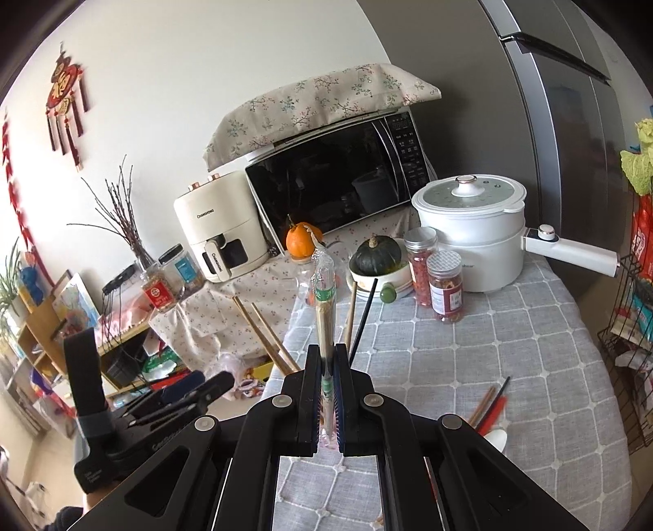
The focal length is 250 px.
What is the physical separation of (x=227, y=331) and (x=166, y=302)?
0.228 m

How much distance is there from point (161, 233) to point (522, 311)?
1.141m

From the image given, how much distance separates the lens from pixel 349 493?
23.7cm

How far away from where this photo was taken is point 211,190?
586 mm

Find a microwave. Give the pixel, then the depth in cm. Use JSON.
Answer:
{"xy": [339, 180], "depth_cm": 58.3}

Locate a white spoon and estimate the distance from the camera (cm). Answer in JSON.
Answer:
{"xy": [496, 439], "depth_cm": 20.8}

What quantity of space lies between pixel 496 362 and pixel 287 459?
13.60 inches

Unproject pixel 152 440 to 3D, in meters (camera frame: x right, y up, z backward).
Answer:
(-0.116, -0.101, -0.111)

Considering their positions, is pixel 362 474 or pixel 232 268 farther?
pixel 232 268

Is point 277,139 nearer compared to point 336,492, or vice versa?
point 336,492

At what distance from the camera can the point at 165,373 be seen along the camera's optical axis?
77.4 centimetres

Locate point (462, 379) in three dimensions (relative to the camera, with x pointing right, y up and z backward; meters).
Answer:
(0.197, -0.135, -0.315)

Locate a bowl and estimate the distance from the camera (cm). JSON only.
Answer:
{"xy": [382, 281], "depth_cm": 47.5}

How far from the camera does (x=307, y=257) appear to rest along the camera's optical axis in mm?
537

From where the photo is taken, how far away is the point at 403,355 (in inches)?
15.57

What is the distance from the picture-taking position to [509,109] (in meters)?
0.357

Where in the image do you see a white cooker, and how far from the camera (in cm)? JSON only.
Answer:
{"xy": [474, 229], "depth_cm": 34.8}

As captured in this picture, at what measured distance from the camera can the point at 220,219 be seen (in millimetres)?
622

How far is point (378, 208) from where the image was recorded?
0.640m

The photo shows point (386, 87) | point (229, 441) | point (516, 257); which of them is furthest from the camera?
point (386, 87)

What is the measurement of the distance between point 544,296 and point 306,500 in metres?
0.515
